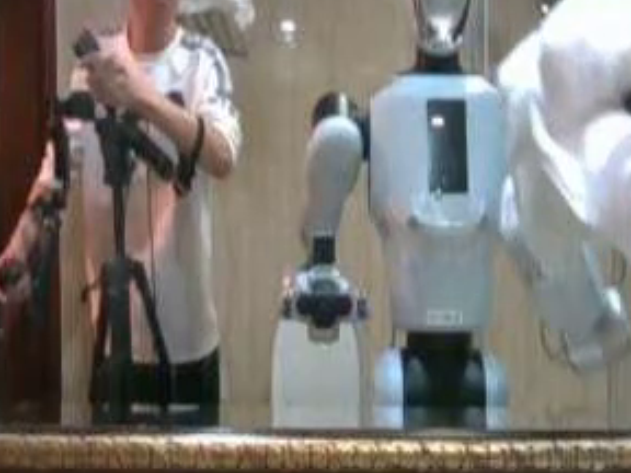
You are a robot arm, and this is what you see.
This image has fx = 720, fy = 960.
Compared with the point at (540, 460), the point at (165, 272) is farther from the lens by four feet.
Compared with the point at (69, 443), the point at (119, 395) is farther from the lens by three feet.
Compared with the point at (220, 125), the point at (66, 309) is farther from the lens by one foot.
